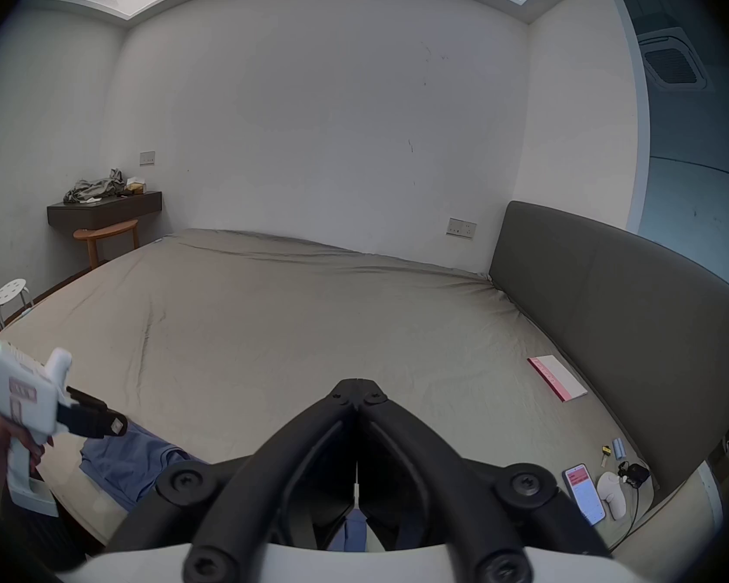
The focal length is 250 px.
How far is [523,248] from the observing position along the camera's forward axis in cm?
108.0

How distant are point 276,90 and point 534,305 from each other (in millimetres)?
1746

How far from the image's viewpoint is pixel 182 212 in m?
1.31

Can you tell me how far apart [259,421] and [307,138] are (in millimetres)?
1322

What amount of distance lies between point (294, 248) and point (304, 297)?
0.51 meters

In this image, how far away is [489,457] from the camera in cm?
38.4

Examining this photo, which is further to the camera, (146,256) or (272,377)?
(146,256)

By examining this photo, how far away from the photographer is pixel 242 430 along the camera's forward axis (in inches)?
14.44

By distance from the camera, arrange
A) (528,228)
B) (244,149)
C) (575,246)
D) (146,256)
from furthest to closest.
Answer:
(244,149) → (528,228) → (146,256) → (575,246)

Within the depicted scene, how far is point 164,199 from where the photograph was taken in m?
1.27

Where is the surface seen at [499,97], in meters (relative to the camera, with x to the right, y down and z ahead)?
(0.814, -1.134, 1.004)

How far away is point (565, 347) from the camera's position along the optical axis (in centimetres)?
72.6

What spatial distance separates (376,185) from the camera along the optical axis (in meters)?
1.27

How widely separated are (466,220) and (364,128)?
78.2 centimetres

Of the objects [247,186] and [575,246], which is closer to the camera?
[575,246]

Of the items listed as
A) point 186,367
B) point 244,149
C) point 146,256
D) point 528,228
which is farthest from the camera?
point 244,149

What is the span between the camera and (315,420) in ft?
0.26

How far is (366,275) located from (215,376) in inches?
30.68

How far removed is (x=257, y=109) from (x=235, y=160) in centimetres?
33.1

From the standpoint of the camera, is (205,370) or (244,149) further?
(244,149)

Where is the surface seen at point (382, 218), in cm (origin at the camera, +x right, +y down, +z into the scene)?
(10.1, -41.0, 134.7)

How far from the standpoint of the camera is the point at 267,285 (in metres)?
0.87

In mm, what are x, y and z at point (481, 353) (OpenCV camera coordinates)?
(369, 198, 711)
